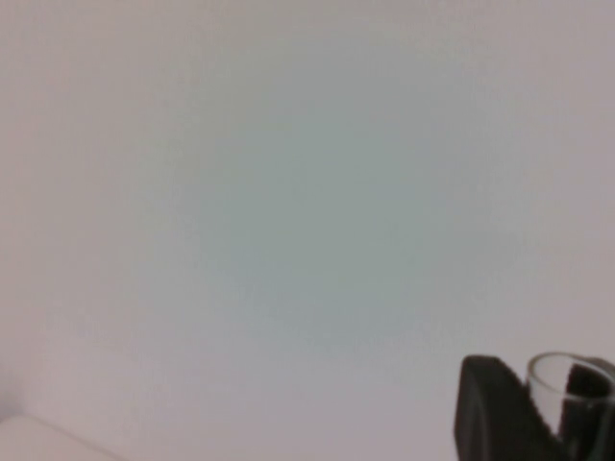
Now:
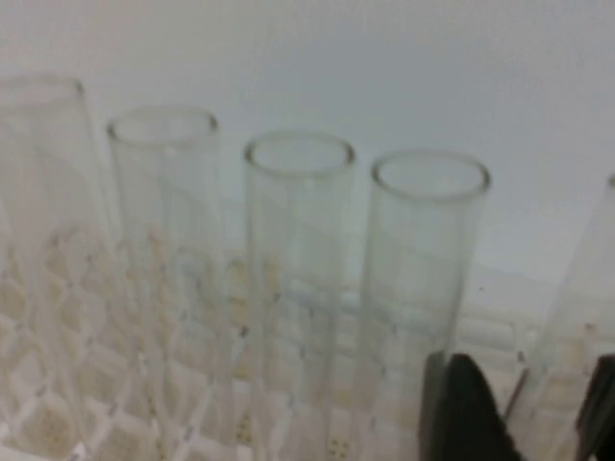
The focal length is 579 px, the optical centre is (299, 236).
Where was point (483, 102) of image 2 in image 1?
out of view
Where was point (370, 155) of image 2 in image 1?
out of view
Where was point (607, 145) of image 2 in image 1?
out of view
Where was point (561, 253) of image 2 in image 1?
out of view
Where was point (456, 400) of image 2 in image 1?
on the gripper
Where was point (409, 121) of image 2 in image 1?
out of view
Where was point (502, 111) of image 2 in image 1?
out of view
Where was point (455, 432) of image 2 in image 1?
on the gripper
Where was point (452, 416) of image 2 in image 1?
on the gripper
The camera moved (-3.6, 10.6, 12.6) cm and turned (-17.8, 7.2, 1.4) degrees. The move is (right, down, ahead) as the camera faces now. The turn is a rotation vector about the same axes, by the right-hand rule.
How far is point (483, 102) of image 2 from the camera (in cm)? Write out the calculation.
Same point in image 1: out of view, so can't triangulate
Estimated depth: about 31.8 cm
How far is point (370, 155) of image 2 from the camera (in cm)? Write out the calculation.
Same point in image 1: out of view, so can't triangulate
Estimated depth: about 35.9 cm
